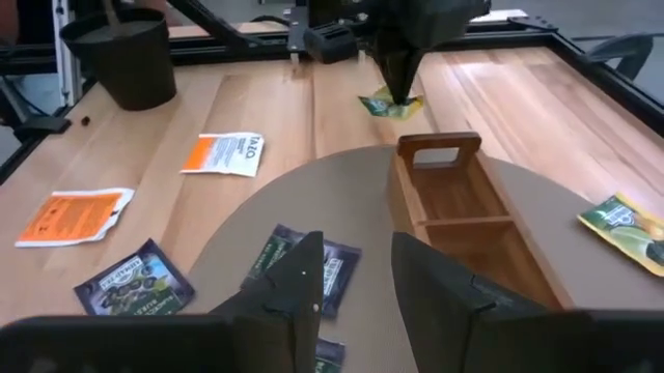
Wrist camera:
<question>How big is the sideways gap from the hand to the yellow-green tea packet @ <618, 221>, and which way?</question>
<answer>23.5 cm to the right</answer>
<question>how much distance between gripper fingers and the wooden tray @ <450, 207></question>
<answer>roughly 21.4 cm</answer>
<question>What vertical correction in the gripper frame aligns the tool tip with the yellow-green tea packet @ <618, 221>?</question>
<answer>7.1 cm down</answer>
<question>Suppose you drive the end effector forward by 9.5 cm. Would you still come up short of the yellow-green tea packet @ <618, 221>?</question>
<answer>yes</answer>
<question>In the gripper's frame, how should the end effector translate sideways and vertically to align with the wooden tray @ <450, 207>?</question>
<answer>9.6 cm to the right / 6.7 cm down</answer>
